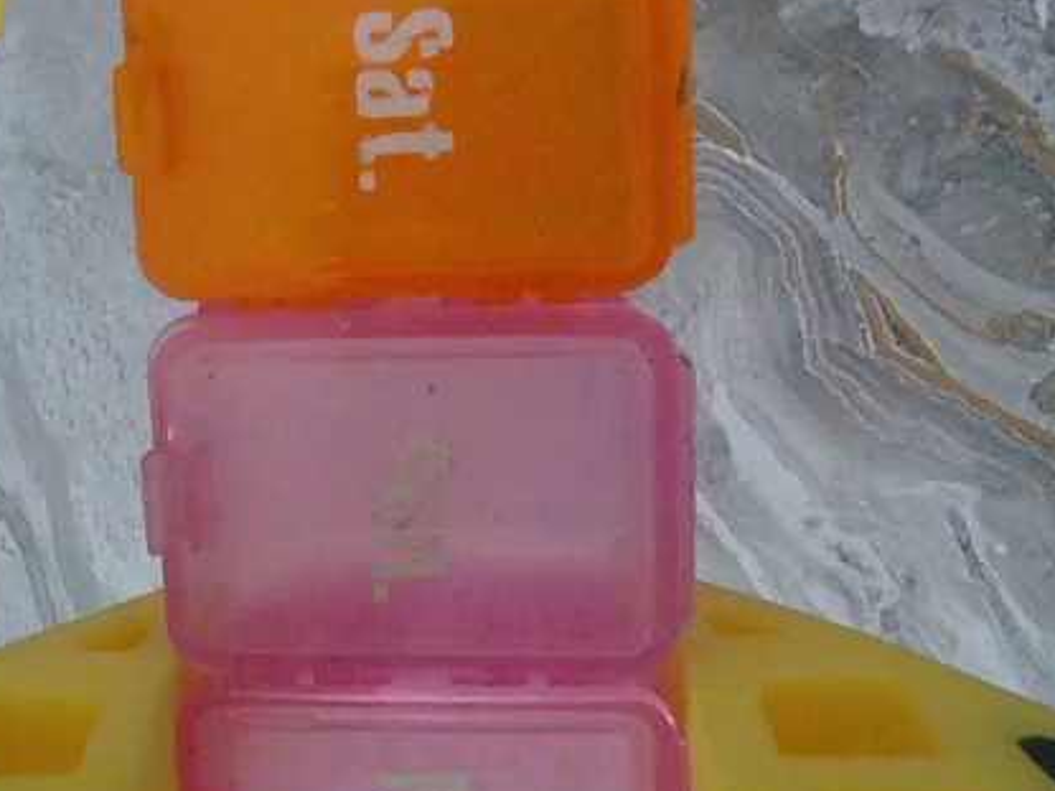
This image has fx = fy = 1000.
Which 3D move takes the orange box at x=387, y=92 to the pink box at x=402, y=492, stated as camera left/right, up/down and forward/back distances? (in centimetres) 0.1 cm right / 2.8 cm down / 0.4 cm forward
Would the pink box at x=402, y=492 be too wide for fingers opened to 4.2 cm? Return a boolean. False
